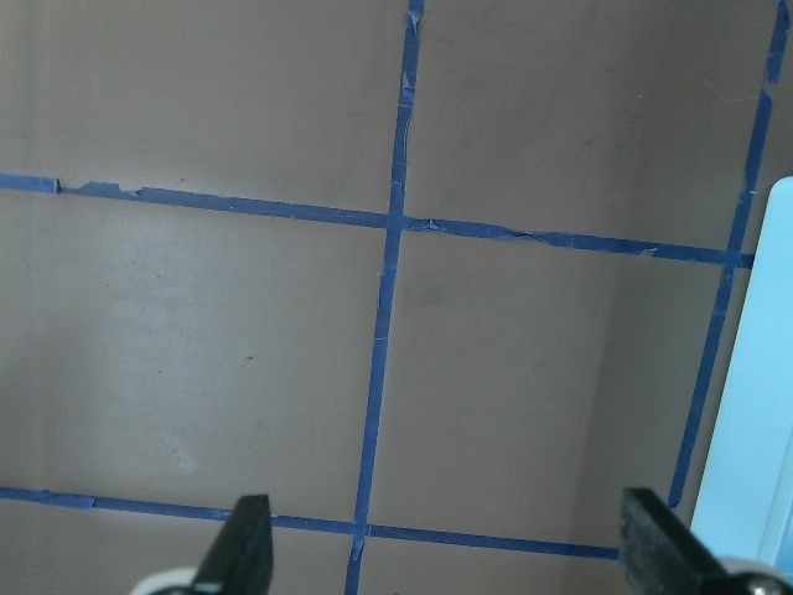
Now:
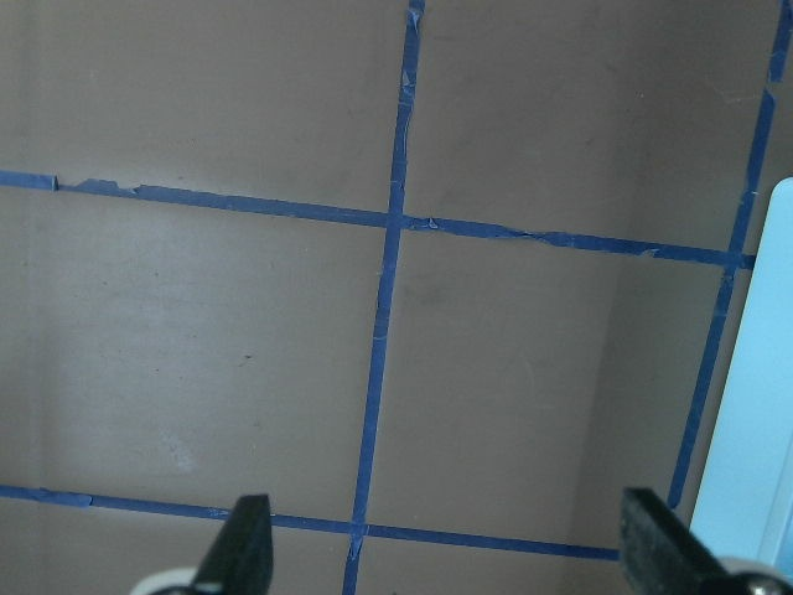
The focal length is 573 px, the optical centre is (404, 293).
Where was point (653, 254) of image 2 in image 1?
[652, 254]
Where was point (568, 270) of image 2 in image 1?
[567, 270]
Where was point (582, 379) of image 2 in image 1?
[583, 379]
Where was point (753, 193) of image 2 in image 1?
[752, 193]
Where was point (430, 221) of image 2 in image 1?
[430, 222]
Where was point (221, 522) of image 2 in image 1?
[221, 523]
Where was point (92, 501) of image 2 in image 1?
[94, 502]
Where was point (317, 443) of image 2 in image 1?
[319, 443]
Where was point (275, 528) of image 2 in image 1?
[276, 529]
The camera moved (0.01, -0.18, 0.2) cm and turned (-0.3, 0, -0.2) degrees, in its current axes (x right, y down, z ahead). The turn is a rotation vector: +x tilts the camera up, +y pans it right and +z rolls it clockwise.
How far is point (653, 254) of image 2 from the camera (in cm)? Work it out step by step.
In image 1: (652, 254)
Lens distortion: small
Corrected for the turn = (652, 254) rotated by (0.3, 0, 0.2) degrees = (652, 252)
Shift in y = 252 − 254 = -2 px, too small to triangulate
Estimated depth ≈ 40.0 cm
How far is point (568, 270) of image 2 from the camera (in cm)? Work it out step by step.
In image 1: (567, 270)
Lens distortion: small
Corrected for the turn = (567, 270) rotated by (0.3, 0, 0.2) degrees = (567, 268)
Shift in y = 268 − 270 = -2 px, too small to triangulate
Estimated depth ≈ 40.2 cm
